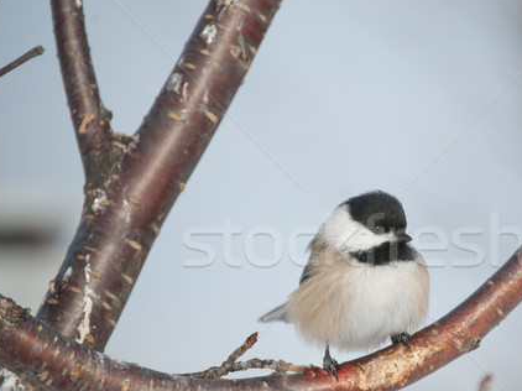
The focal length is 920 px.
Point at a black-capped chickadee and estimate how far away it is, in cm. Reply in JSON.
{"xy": [360, 280], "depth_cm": 40.7}
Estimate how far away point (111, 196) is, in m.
0.312
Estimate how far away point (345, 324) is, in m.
0.412
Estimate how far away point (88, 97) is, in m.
0.323
